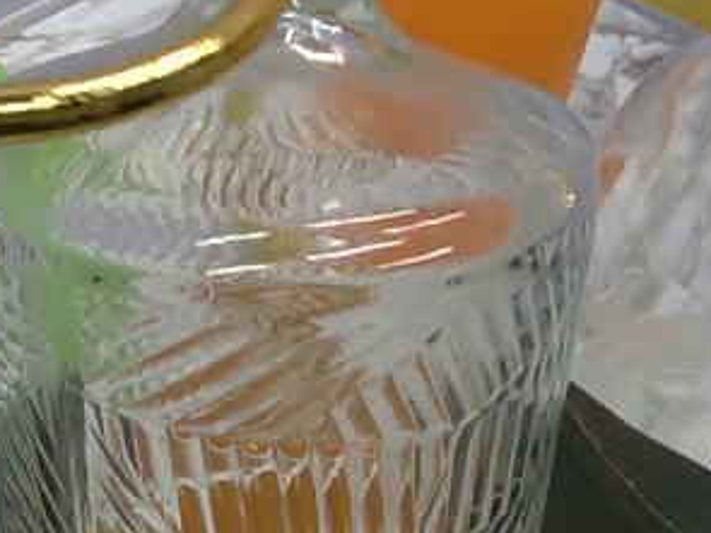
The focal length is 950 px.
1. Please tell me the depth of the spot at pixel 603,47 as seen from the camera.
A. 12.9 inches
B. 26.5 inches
B
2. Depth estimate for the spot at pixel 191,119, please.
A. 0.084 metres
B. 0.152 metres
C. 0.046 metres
A
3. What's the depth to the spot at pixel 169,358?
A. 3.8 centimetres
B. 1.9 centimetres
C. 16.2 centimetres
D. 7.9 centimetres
D
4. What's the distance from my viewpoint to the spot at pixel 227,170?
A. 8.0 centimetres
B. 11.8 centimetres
A
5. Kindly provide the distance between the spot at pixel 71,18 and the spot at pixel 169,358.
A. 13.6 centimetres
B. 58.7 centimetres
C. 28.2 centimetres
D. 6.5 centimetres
B
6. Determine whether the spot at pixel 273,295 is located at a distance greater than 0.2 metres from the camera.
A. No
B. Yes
A
